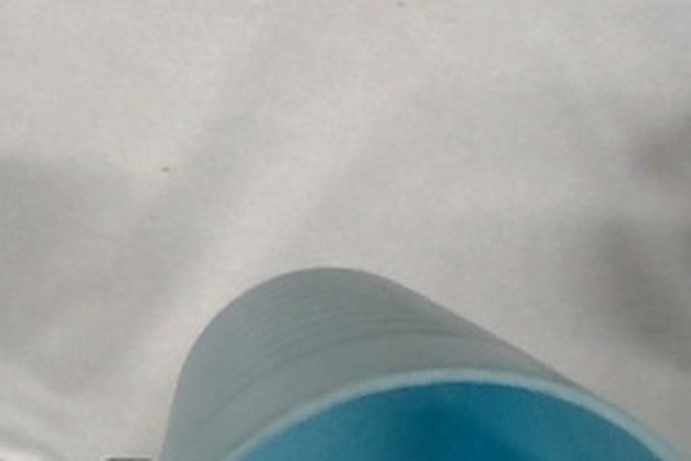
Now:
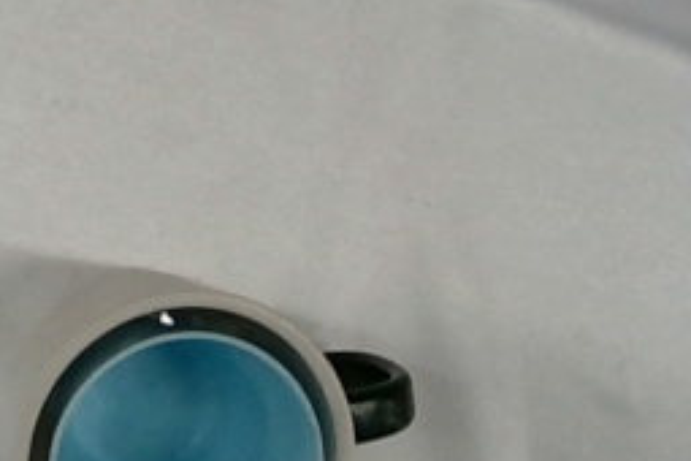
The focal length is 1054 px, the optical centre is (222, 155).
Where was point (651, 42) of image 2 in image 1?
out of view
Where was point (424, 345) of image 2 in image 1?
out of view
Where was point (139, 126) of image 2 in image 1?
out of view
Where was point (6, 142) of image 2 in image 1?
out of view
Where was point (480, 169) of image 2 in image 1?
out of view
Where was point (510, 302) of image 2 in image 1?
out of view
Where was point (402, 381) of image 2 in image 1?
out of view
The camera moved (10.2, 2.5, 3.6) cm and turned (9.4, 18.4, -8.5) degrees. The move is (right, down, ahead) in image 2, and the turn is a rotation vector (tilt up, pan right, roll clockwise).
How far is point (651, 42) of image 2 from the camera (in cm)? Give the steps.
Match in image 1: out of view, so can't triangulate
Depth ≈ 40.7 cm
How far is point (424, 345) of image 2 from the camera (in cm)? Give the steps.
Match in image 1: out of view, so can't triangulate
Depth ≈ 38.9 cm
